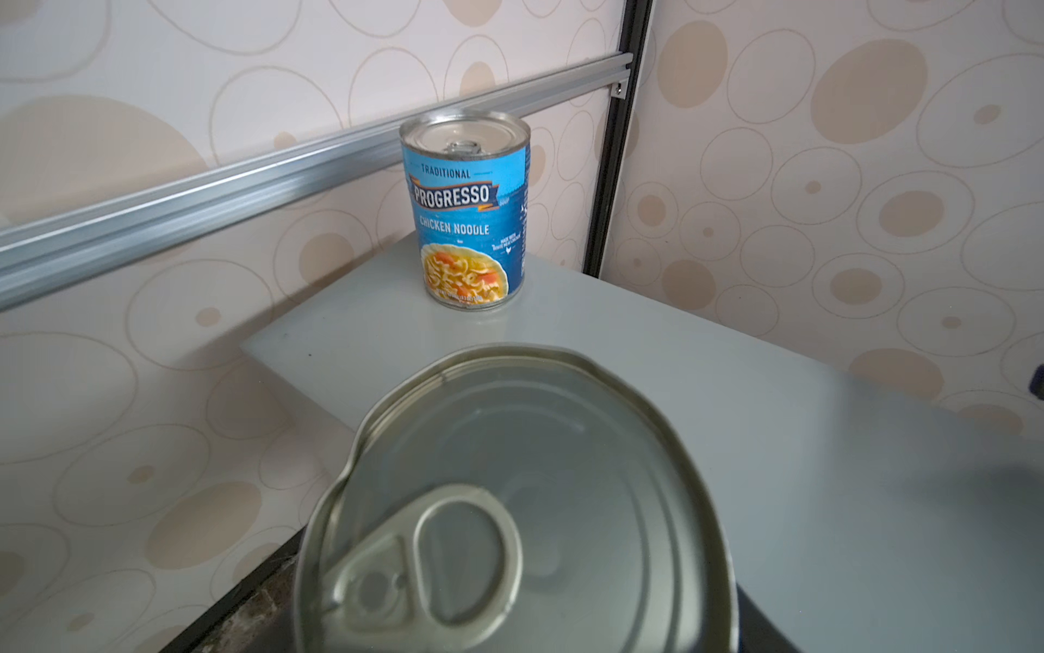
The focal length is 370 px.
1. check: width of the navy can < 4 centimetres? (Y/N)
N
